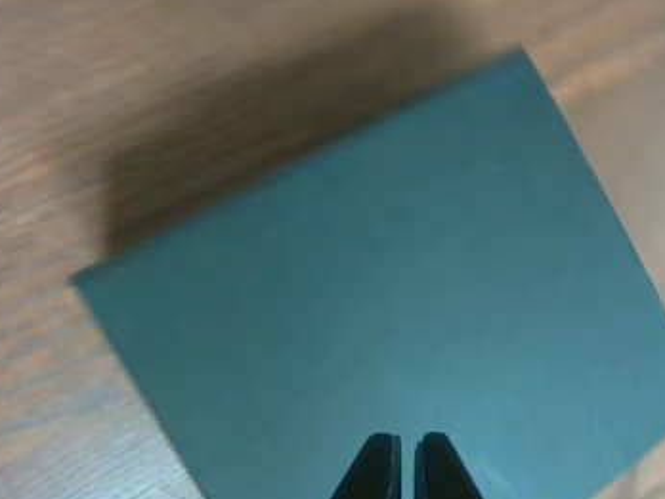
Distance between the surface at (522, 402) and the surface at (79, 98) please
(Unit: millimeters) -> 243
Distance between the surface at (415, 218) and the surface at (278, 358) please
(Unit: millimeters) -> 75
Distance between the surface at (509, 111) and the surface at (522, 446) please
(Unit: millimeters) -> 138
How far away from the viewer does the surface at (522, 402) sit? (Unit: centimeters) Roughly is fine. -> 25
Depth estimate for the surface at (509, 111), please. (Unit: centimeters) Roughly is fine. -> 25
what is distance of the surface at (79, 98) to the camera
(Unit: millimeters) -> 304
